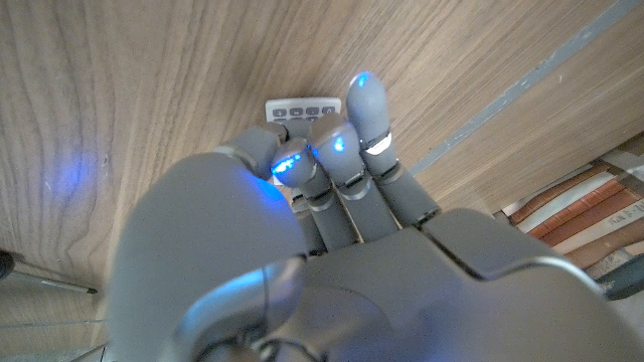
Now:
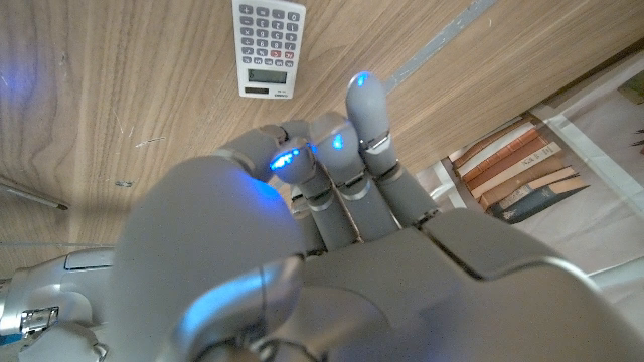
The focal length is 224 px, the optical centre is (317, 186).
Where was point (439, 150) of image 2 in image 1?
[491, 205]
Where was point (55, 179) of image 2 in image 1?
[88, 265]
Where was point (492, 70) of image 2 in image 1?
[559, 124]
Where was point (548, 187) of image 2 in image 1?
out of view
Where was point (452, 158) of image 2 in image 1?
[507, 212]
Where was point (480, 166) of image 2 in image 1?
[547, 223]
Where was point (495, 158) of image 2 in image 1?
[567, 214]
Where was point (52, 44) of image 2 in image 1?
[96, 149]
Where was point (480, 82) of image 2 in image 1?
[544, 137]
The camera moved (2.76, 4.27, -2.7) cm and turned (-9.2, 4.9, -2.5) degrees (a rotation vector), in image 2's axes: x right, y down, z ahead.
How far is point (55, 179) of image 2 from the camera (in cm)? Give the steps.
Same point in image 1: (88, 265)
Lens distortion: small, but non-square pixels can throw off triangulation
Depth by eye: about 29.0 cm
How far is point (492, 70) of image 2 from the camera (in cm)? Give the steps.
Same point in image 1: (559, 124)
Lens distortion: small, but non-square pixels can throw off triangulation
Depth by eye: about 28.7 cm
